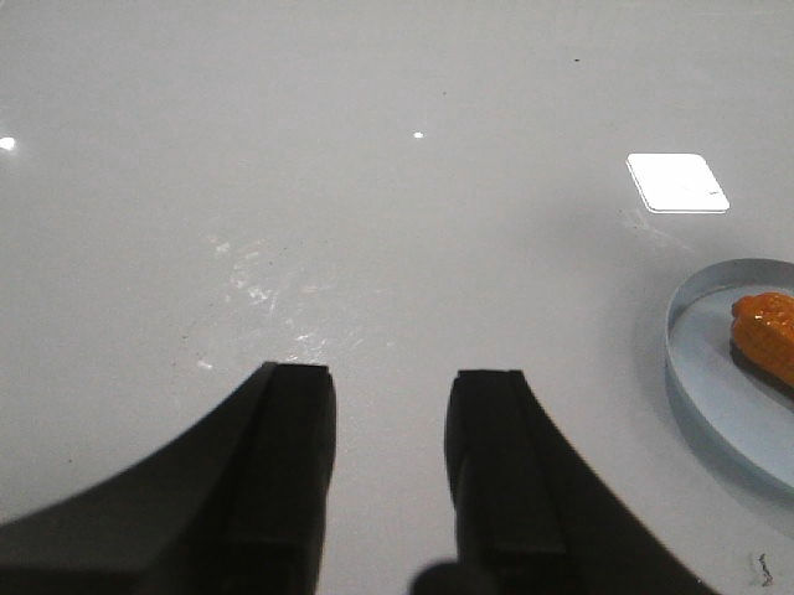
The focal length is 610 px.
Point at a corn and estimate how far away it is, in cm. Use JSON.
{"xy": [762, 329], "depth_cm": 38.3}
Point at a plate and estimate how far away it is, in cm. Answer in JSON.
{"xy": [746, 412], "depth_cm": 38.3}
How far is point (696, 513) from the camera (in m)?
0.342
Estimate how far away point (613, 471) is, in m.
0.355
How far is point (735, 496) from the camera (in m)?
0.350
